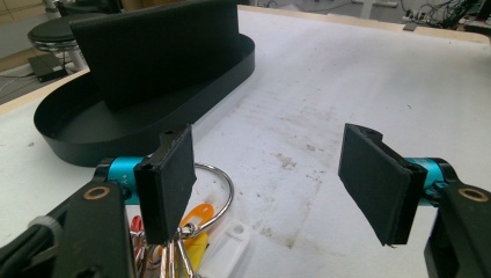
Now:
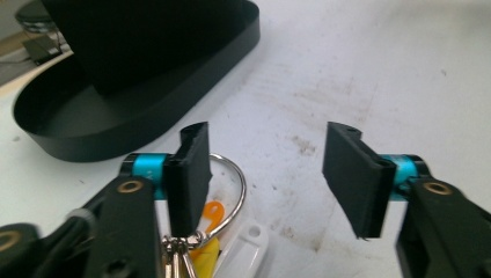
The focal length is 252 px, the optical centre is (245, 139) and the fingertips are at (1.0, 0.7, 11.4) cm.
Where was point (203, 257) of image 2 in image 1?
[193, 248]
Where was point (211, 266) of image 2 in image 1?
[199, 256]
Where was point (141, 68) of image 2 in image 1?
[148, 88]
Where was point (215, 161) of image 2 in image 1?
[209, 171]
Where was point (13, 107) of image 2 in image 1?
[34, 114]
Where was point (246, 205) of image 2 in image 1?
[232, 208]
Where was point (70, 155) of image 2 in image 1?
[79, 160]
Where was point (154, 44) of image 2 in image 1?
[162, 68]
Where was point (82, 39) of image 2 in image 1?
[100, 59]
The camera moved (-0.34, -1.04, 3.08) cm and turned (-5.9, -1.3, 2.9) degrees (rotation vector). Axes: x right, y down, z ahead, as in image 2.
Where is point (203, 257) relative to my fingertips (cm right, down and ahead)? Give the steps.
In image 1: (193, 248)
Lens distortion: small
With the camera's turn undone = (193, 248) rotated by (5.9, 1.3, -2.9) degrees = (205, 220)
Shift in y = 220 - 257 = -37 px
Pixels from centre = 220 - 139 = 81 px
Depth = (focal length · move down - pixels from centre · move ahead) / shift = (252 · (-1.04) - 81 · 3.08) / (-37) = (-262.08 - 249.48) / (-37) = -511.56 / (-37) = 13.8 cm
Right of the camera = (x - centre x) · depth / focal length = (203 - 245) · 13.8 / 252 = -2.3 cm
Down from the camera = (y - centre y) · depth / focal length = (257 - 139) · 13.8 / 252 = 6.5 cm
Offset = (right, down, depth) - fingertips = (-2.3, 6.5, 13.8) - (1.0, 0.7, 11.4) = (-3.3, 5.8, 2.4) cm
Is that point where the fingertips would close? no
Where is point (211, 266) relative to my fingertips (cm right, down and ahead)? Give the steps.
In image 1: (199, 256)
Lens distortion: small
With the camera's turn undone = (199, 256) rotated by (5.9, 1.3, -2.9) degrees = (212, 227)
Shift in y = 227 - 266 = -39 px
Pixels from centre = 227 - 139 = 88 px
Depth = (focal length · move down - pixels from centre · move ahead) / shift = (252 · (-1.04) - 88 · 3.08) / (-39) = (-262.08 - 271.04) / (-39) = -533.12 / (-39) = 13.7 cm
Right of the camera = (x - centre x) · depth / focal length = (211 - 245) · 13.7 / 252 = -1.8 cm
Down from the camera = (y - centre y) · depth / focal length = (266 - 139) · 13.7 / 252 = 6.9 cm
Offset = (right, down, depth) - fingertips = (-1.8, 6.9, 13.7) - (1.0, 0.7, 11.4) = (-2.8, 6.2, 2.3) cm
Is that point where the fingertips would close? no
